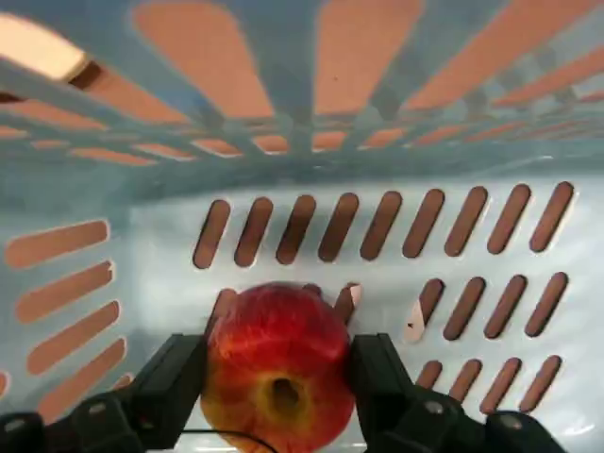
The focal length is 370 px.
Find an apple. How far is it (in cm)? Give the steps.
Pixel: (277, 389)
Opposite edges: (209, 359), (344, 375)
Span in pixels = sqrt((344 - 209)^2 + (375 - 359)^2) = 136 px
Physical span ≈ 5.0 cm
Distance = focal length * physical span / span in pixels = 370 * 5.0 / 136 = 13.6 cm
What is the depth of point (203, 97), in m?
0.07
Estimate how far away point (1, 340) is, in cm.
11.4
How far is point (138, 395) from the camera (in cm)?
9.9
